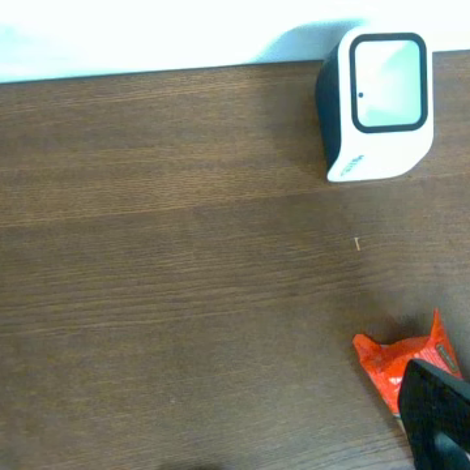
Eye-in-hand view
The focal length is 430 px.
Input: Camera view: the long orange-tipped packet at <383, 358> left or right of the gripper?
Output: right
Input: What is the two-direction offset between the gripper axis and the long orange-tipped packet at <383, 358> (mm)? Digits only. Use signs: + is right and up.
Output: 167, -189
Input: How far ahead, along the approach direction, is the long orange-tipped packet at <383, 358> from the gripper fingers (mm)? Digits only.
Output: 218
